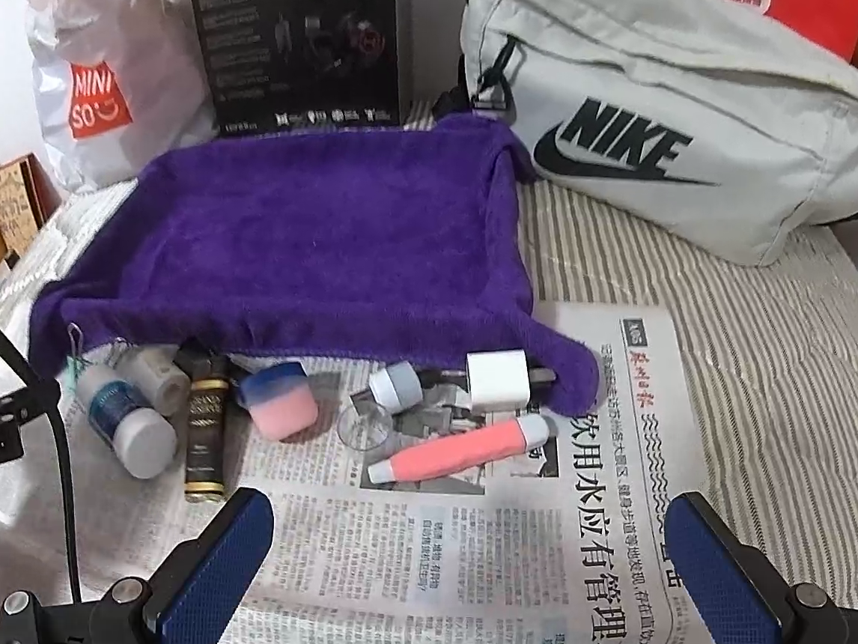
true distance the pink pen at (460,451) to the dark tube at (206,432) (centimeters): 13.1
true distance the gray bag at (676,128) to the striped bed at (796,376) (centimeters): 19.0
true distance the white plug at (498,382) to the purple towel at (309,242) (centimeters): 18.3
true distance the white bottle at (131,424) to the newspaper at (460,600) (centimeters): 18.1
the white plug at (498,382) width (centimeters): 2.9
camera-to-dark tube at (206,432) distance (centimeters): 20.7
